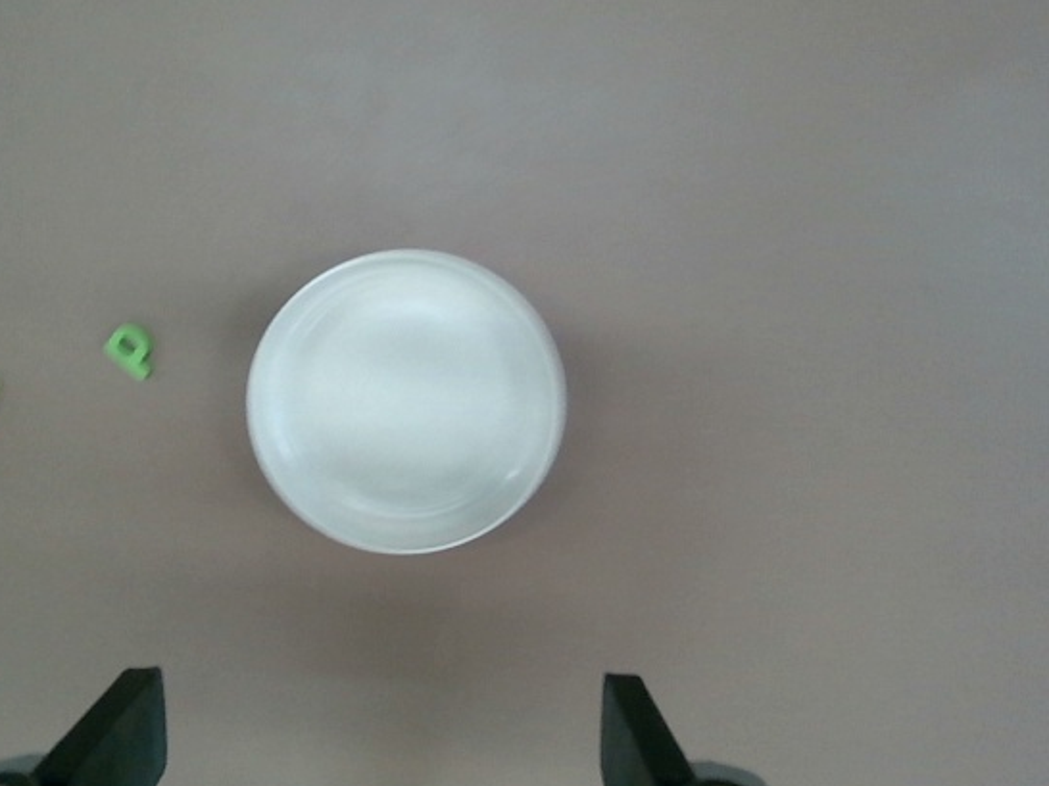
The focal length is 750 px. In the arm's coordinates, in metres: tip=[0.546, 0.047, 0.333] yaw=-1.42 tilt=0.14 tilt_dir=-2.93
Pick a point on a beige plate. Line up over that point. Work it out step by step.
Beige plate: pixel (406, 398)
Going straight down, the gripper lands at: (412, 377)
Gap right in the image ≈ -0.004 m
Gap up in the image ≈ -0.015 m
Image right, in the arm's axes = (cos(yaw), sin(yaw)) = (cos(-1.42), sin(-1.42)) = (0.150, -0.989)
Image up, in the arm's axes = (-sin(yaw), cos(yaw)) = (0.989, 0.150)
Move = gap right * image right + gap up * image up = -0.004 * (0.150, -0.989) + (-0.015) * (0.989, 0.150) = (-0.015, 0.002) m
New position = tip + move = (0.546, 0.047) + (-0.015, 0.002) = (0.531, 0.049) m
Distance to move = sqrt((-0.015)^2 + 0.002^2) = 0.015 m
Already lined up (within 0.02 m)? 0.015 < 0.02, so yes
